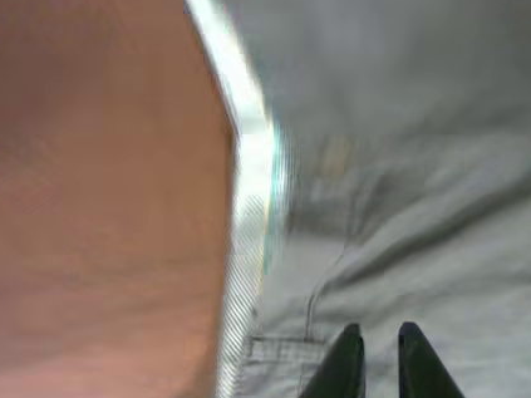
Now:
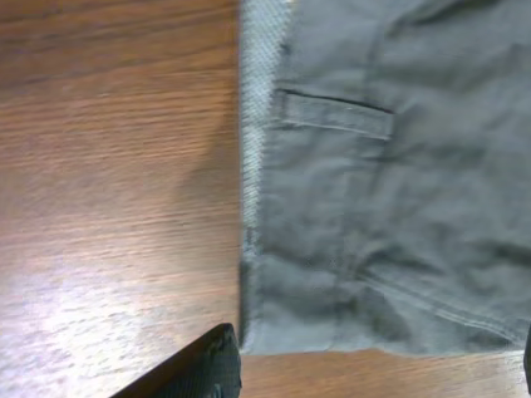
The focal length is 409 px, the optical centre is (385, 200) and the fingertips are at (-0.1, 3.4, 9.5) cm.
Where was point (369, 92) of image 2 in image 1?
[309, 332]
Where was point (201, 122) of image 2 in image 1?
[189, 362]
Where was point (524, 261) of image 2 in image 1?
out of view
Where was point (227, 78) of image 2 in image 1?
[210, 328]
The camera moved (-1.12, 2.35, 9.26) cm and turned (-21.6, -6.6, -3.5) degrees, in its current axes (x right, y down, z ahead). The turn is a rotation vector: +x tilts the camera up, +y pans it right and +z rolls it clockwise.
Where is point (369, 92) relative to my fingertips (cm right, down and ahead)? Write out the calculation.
In image 1: (309, 332)
Lens distortion: small
Without the rotation = (309, 332) rotated by (21.6, 6.6, 3.5) degrees = (357, 170)
Shift in y = 170 − 92 = 78 px
Pixels from centre = 170 − 200 = -30 px
Depth = (focal length × move down − pixels from centre × move ahead) ÷ shift = (409 × 2.35 − (-30) × 9.26) ÷ 78 = (961.15 − (-277.8)) ÷ 78 = 1238.95 ÷ 78 = 15.9 cm
Right of the camera = (x − centre x) × depth ÷ focal length = (369 − 385) × 15.9 ÷ 409 = -0.6 cm
Down from the camera = (y − centre y) × depth ÷ focal length = (92 − 200) × 15.9 ÷ 409 = -4.2 cm
Offset = (right, down, depth) − fingertips = (-0.6, -4.2, 15.9) − (-0.1, 3.4, 9.5) = (-0.5, -7.6, 6.4) cm
Would the fingertips close on that exact spot? no
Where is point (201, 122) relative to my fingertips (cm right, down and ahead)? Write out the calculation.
In image 1: (189, 362)
Lens distortion: small
Without the rotation = (189, 362) rotated by (21.6, 6.6, 3.5) degrees = (251, 187)
Shift in y = 187 − 122 = 65 px
Pixels from centre = 187 − 200 = -13 px
Depth = (focal length × move down − pixels from centre × move ahead) ÷ shift = (409 × 2.35 − (-13) × 9.26) ÷ 65 = (961.15 − (-120.38)) ÷ 65 = 1081.53 ÷ 65 = 16.6 cm
Right of the camera = (x − centre x) × depth ÷ focal length = (201 − 385) × 16.6 ÷ 409 = -7.5 cm
Down from the camera = (y − centre y) × depth ÷ focal length = (122 − 200) × 16.6 ÷ 409 = -3.2 cm
Offset = (right, down, depth) − fingertips = (-7.5, -3.2, 16.6) − (-0.1, 3.4, 9.5) = (-7.4, -6.6, 7.1) cm
Would the fingertips close on that exact spot? no
